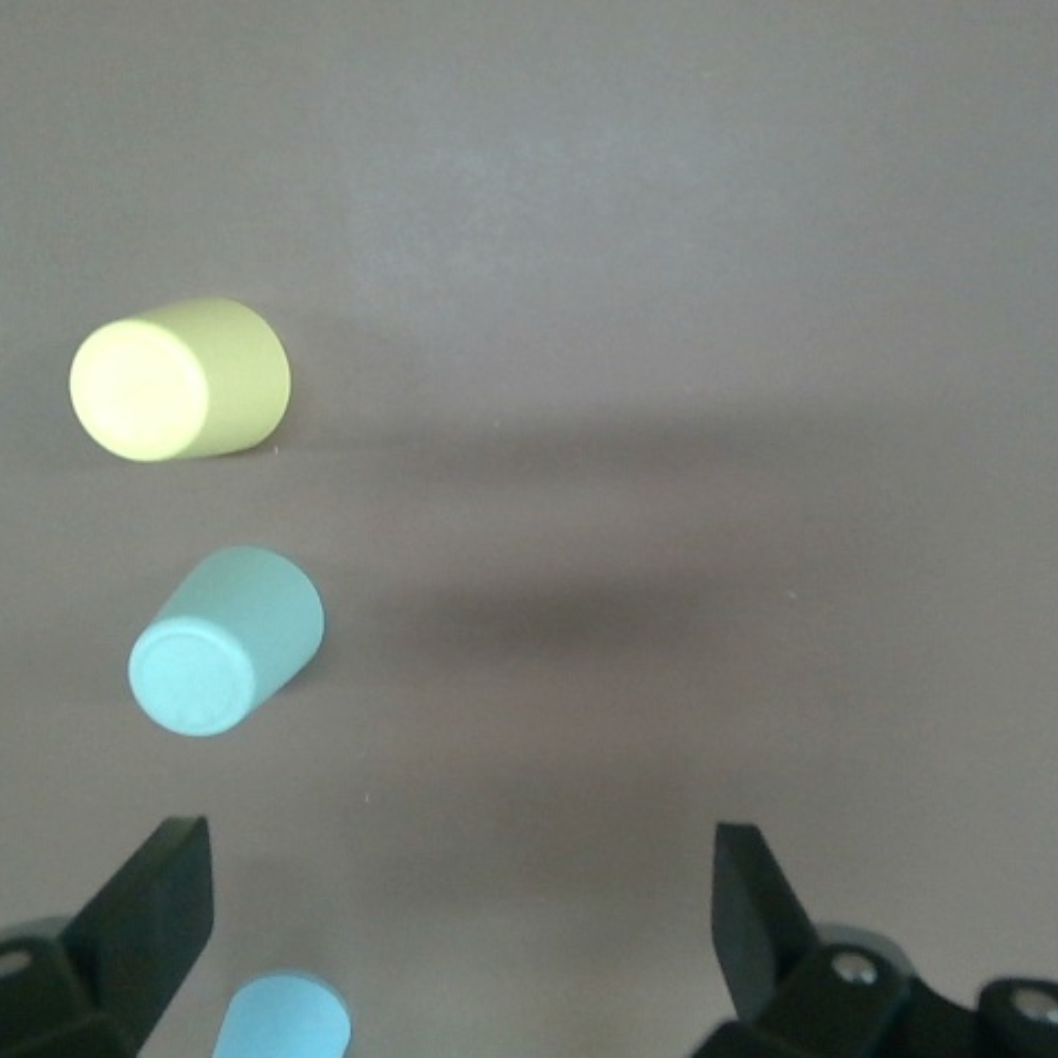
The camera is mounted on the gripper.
1. How much is the width of the yellow cup?
6.3 cm
2. Please, the length of the yellow cup?
9.9 cm
